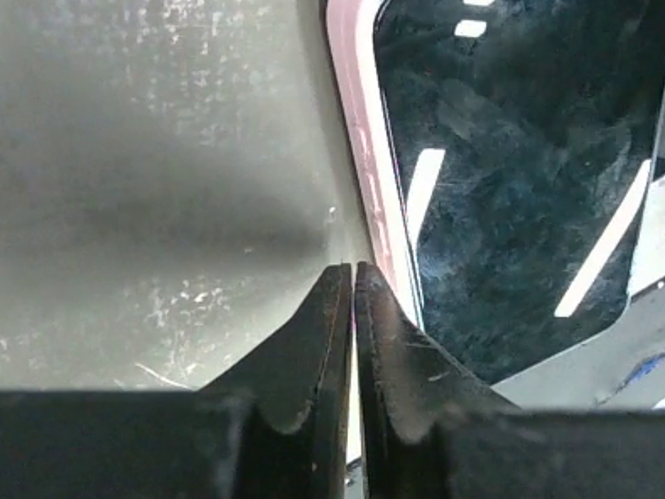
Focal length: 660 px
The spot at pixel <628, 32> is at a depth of 5.3 in.
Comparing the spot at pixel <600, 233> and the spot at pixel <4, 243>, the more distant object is the spot at pixel <600, 233>.
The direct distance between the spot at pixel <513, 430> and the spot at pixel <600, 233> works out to 6.2 in.
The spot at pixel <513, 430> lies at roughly 1.3 in from the camera.
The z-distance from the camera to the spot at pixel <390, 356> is 3.7 in.
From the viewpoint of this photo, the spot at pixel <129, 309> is 5.1 in away.
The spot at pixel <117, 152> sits 4.3 in from the camera.
